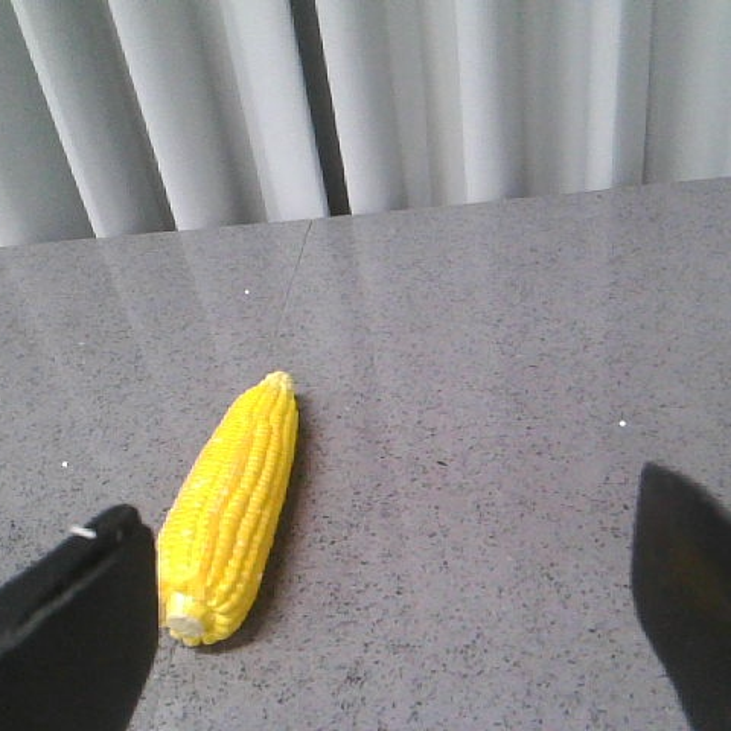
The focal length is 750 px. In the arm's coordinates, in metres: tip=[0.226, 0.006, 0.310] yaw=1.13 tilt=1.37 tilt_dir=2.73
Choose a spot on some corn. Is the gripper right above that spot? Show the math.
Corn: pixel (215, 536)
Where the gripper would land: below the image
Offset right in the image ≈ -0.104 m
Offset up in the image ≈ 0.157 m
Image right, in the arm's axes = (cos(yaw), sin(yaw)) = (cos(1.13), sin(1.13)) = (0.427, 0.904)
Image up, in the arm's axes = (-sin(yaw), cos(yaw)) = (-0.904, 0.427)
Move = offset right * image right + offset up * image up = -0.104 * (0.427, 0.904) + 0.157 * (-0.904, 0.427) = (-0.186, -0.027) m
Goal = tip + move = (0.226, 0.006) + (-0.186, -0.027) = (0.040, -0.021) m
Distance to move = sqrt((-0.186)^2 + (-0.027)^2) = 0.188 m
Lined up (within 0.02 m)? 0.188 >= 0.02, so no
